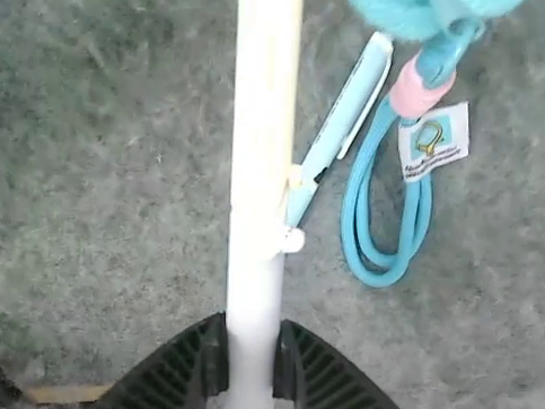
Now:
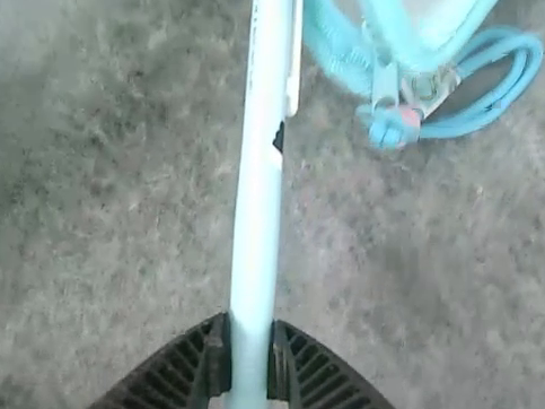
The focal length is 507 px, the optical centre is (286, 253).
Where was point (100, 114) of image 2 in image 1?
[96, 30]
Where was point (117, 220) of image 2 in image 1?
[116, 155]
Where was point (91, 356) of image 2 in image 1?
[89, 298]
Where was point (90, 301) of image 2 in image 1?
[87, 241]
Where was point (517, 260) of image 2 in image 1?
out of view
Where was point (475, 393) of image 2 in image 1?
[497, 364]
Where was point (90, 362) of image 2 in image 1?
[88, 303]
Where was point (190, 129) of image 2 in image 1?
[199, 51]
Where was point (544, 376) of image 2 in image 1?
out of view
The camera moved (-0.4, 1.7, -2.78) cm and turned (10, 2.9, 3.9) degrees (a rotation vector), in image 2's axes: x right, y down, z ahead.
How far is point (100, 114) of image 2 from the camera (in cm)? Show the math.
Match in image 1: (96, 30)
Lens distortion: small
With the camera's turn undone = (96, 30) rotated by (-10, -2.9, -3.9) degrees = (66, 139)
Parallax in x = 66 - 100 = -34 px
Pixels from centre = 66 - 286 = -220 px
Depth = (focal length × move right - pixels from centre × move ahead) / parallax = (507 × (-0.4) - (-220) × (-2.78)) / (-34) = (-202.8 - 611.6) / (-34) = -814.4 / (-34) = 24.0 cm
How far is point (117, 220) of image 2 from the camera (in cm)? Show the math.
Match in image 1: (116, 155)
Lens distortion: small
With the camera's turn undone = (116, 155) rotated by (-10, -2.9, -3.9) degrees = (87, 256)
Parallax in y = 256 - 220 = 36 px
Pixels from centre = 256 - 253 = 3 px
Depth = (focal length × move down - pixels from centre × move ahead) / parallax = (507 × 1.7 - 3 × (-2.78)) / 36 = (861.9 - (-8.34)) / 36 = 870.24 / 36 = 24.2 cm
